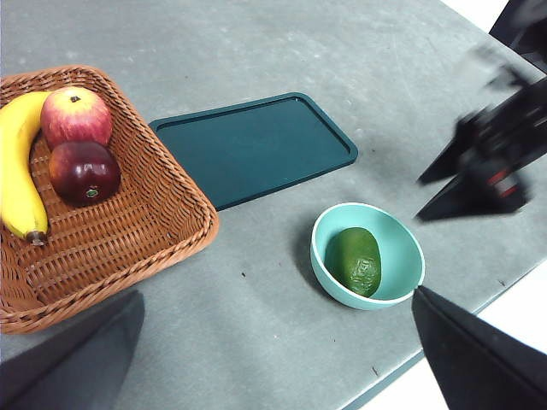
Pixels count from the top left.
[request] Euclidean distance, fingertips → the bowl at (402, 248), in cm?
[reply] 32.8cm, roughly.
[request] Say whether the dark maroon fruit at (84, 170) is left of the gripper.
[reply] yes
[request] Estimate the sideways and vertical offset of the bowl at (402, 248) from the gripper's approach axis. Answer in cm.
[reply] Move 13.3cm right and 12.1cm down.
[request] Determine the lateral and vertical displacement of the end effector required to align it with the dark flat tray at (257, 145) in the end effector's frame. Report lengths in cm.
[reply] Go 3.2cm left and 3.7cm down.
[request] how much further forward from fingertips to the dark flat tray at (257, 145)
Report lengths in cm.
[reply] Approx. 41.8cm.
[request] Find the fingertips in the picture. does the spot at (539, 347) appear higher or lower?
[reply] The spot at (539, 347) is lower in the picture.
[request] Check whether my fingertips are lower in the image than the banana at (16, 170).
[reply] Yes.
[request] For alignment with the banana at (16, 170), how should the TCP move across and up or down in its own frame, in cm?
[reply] It's 24.9cm left and 2.7cm down.
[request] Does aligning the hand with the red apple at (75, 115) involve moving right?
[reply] no
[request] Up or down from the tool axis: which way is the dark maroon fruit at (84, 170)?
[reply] It's down in the gripper's frame.
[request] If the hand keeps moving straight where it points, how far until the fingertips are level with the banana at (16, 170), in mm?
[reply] Around 251mm to go.
